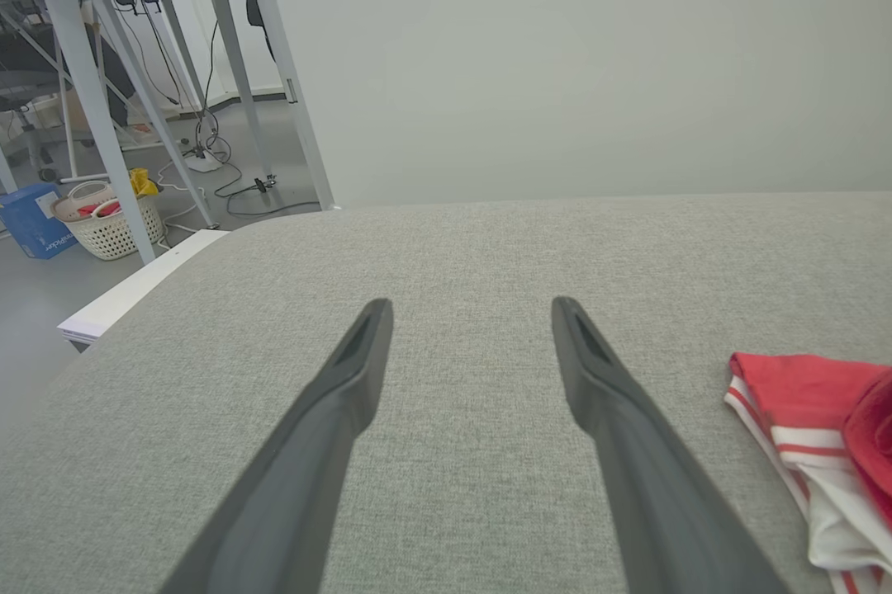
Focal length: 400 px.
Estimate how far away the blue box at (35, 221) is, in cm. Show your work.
Physical size ~ 23.0 cm
Edges: (22, 189), (50, 257)
Size in pixels = sqrt((50 - 22)**2 + (257 - 189)**2) = 74 px
Depth = focal length * physical size / size in pixels = 400 * 23.0 / 74 = 124.3 cm
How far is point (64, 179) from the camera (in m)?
1.913
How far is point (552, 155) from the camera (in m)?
0.612
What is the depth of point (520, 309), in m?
0.268
